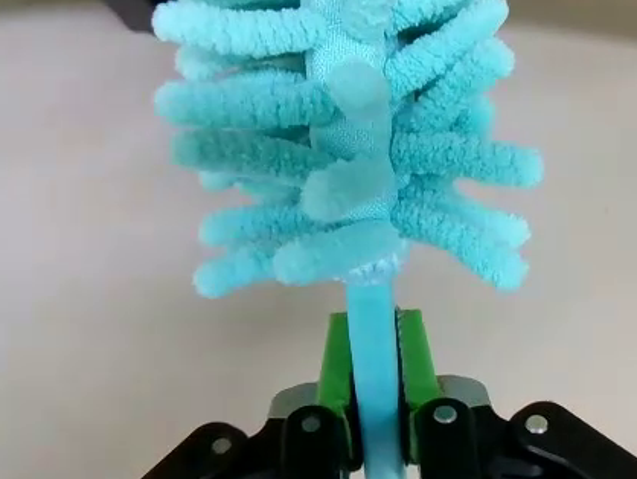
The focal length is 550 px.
Depth-wise, which is further back, pixel (x=364, y=365) or pixel (x=83, y=353)? Answer: Pixel (x=83, y=353)
camera to pixel (x=16, y=127) distance pls Answer: 290 mm
Please tell me the depth of pixel (x=506, y=363) as seen from the camera. Answer: 337 mm
Q: distance between pixel (x=506, y=363) and pixel (x=364, y=365)? Answer: 255 mm
Depth of pixel (x=22, y=191) from the viewer? Answer: 295 mm
